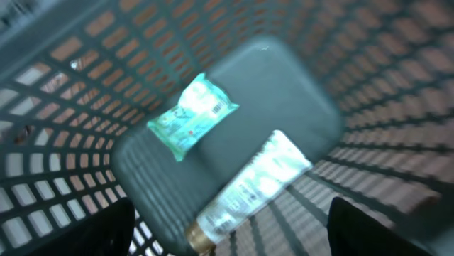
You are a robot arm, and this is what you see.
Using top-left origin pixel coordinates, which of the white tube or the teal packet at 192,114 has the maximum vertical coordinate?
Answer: The white tube
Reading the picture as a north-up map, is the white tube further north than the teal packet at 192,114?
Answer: No
